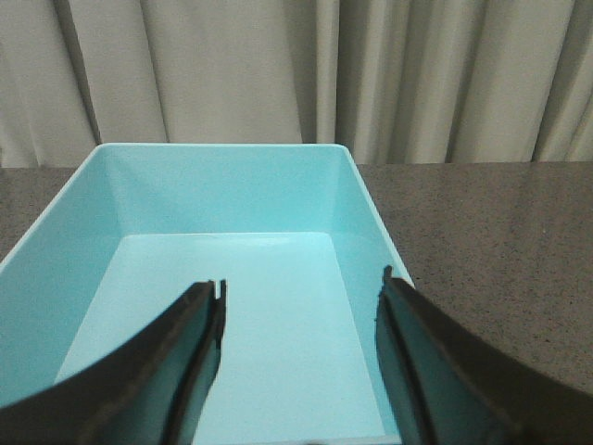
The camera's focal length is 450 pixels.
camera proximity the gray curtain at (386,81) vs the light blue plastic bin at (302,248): light blue plastic bin
